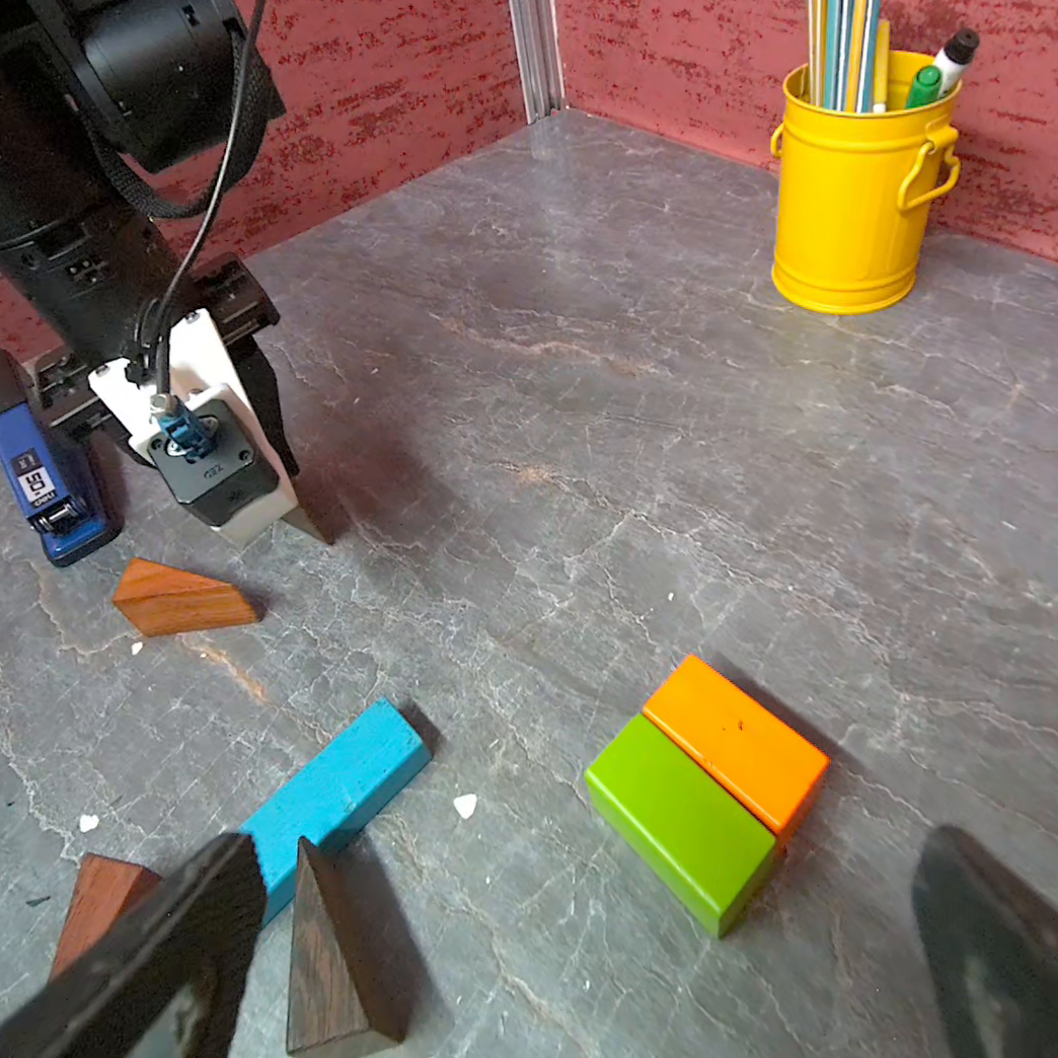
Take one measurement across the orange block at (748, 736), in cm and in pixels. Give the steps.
Actual span ≈ 2.9 cm
Opposite edges: (711, 777), (770, 713)
Span in the image = √((770 − 711)² + (777 − 713)²) = 87 px
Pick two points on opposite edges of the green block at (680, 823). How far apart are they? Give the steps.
Actual span ≈ 3.3 cm
Opposite edges: (646, 861), (717, 785)
Span in the image = √((717 − 646)² + (861 − 785)²) = 104 px
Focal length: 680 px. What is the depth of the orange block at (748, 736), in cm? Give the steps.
Distance from the camera = focal length × actual span ÷ span in the image = 680 × 2.9 ÷ 87 = 22.7 cm
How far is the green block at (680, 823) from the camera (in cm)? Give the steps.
Distance from the camera = focal length × actual span ÷ span in the image = 680 × 3.3 ÷ 104 = 21.6 cm
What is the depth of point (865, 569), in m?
0.312
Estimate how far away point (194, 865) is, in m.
0.083
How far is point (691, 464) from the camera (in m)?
0.370
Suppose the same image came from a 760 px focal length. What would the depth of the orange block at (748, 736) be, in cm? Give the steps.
Distance from the camera = focal length × actual span ÷ span in the image = 760 × 2.9 ÷ 87 = 25.3 cm
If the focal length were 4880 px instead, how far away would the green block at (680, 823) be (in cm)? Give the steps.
Distance from the camera = focal length × actual span ÷ span in the image = 4880 × 3.3 ÷ 104 = 154.8 cm
